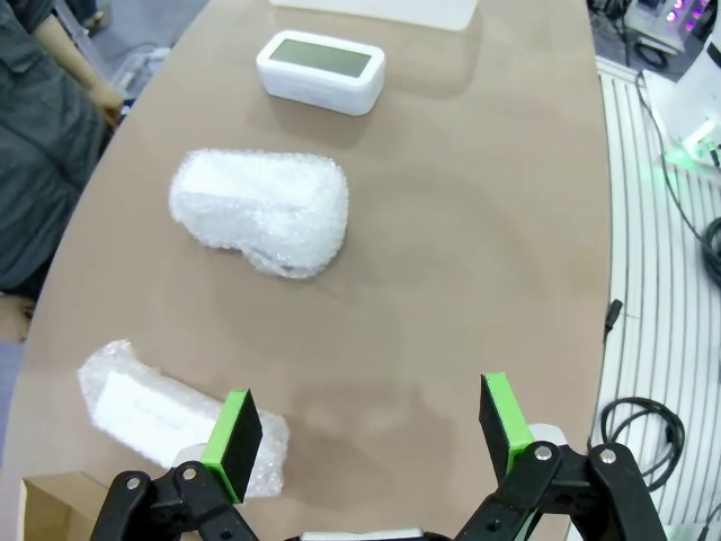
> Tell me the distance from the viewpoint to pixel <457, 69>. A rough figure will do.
0.45 m.
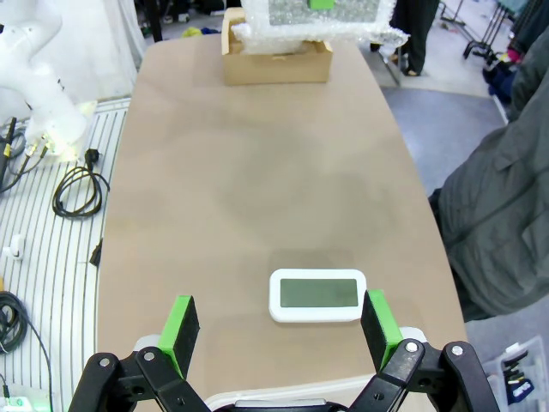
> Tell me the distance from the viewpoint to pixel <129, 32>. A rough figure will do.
1.69 m.
